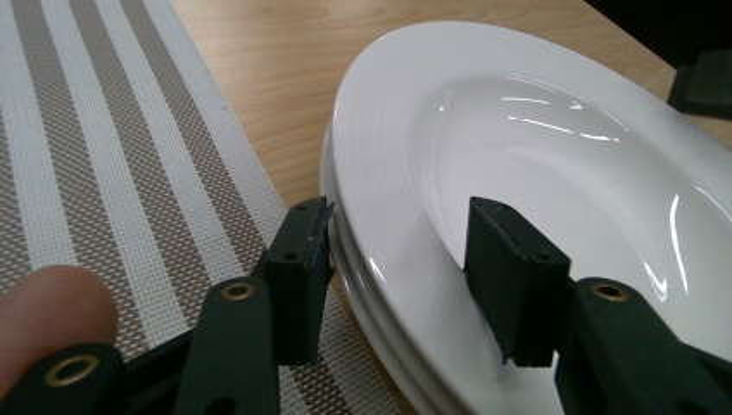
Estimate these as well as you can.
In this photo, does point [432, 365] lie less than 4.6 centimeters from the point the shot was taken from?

no

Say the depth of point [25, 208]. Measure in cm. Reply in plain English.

The estimated depth of point [25, 208] from the camera is 12.4 centimeters.

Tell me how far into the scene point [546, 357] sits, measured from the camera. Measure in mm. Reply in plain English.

In this image, the depth of point [546, 357] is roughly 72 millimeters.

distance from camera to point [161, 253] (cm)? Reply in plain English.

Measured from the camera, point [161, 253] is 12.9 centimeters away.

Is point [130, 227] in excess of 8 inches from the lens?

no

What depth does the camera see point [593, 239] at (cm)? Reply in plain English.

The camera is separated from point [593, 239] by 17.7 centimeters.

